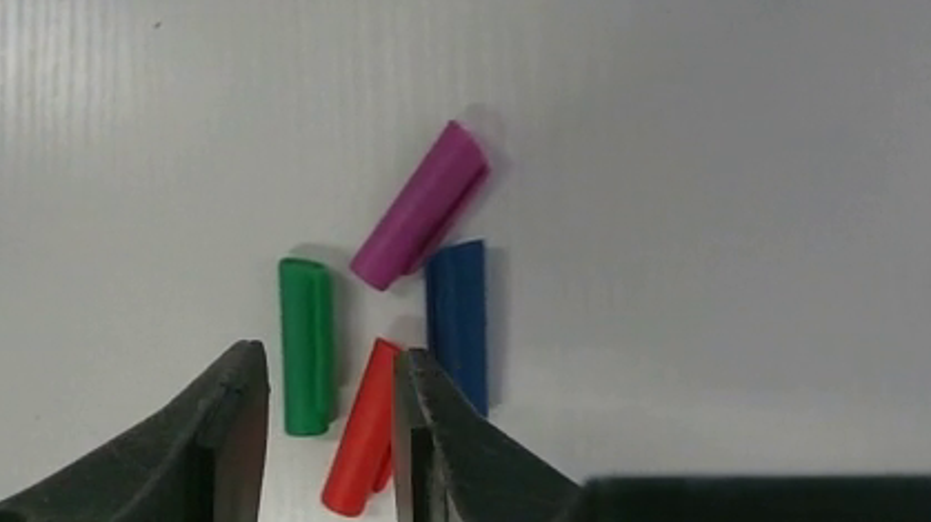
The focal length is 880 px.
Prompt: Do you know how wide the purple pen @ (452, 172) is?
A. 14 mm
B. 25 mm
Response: A

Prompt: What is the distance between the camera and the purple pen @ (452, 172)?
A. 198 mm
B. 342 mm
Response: A

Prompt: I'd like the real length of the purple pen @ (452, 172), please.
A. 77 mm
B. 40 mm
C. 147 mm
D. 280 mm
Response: B

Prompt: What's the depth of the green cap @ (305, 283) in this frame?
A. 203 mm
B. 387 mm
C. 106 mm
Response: A

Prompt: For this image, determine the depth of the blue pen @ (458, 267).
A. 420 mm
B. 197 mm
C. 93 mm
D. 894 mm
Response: B

